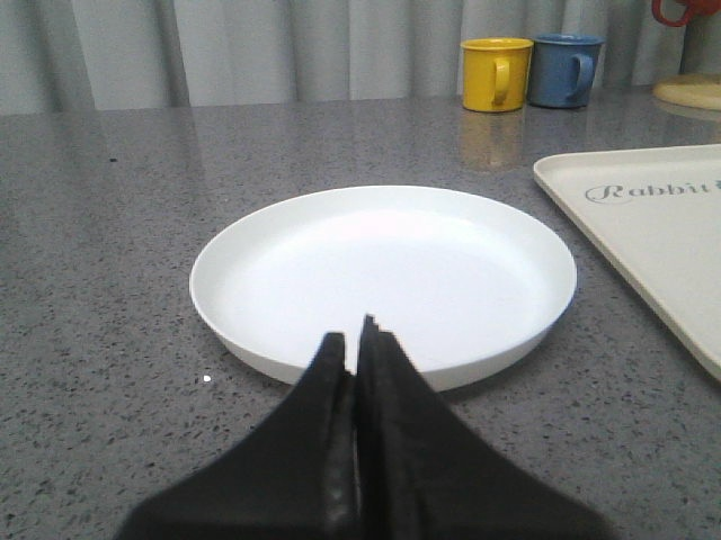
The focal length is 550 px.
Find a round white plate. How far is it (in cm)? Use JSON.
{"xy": [383, 282], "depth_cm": 28.6}
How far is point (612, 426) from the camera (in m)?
0.191
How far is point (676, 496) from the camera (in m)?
0.165
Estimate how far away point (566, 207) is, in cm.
33.7
